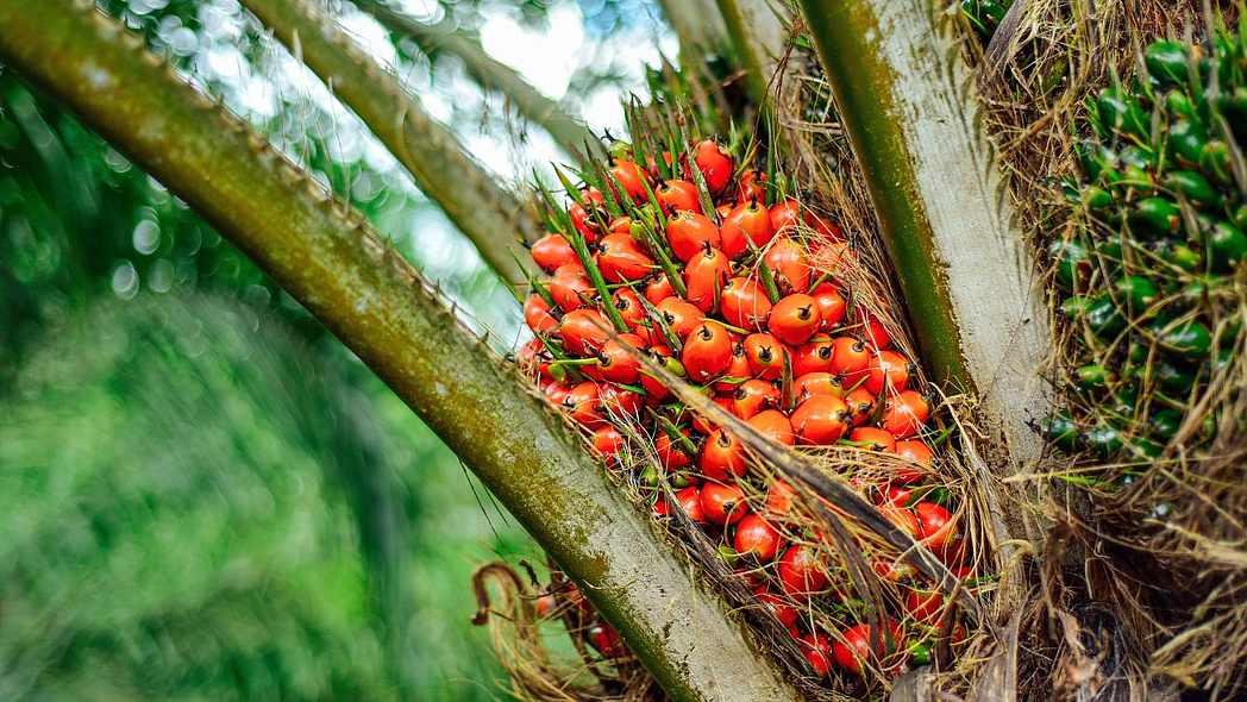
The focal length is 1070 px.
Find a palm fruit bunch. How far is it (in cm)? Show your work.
Pixel: (765, 368)
Edges: (601, 163), (926, 662)
Size in the image = √((926 - 601)² + (662 - 163)²) = 596 px
Real size ≈ 36.0 cm
Distance = focal length · real size / size in the image = 1070 · 36.0 / 596 = 64.6 cm
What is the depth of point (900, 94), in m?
0.579
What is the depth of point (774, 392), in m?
0.641
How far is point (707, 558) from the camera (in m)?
0.616
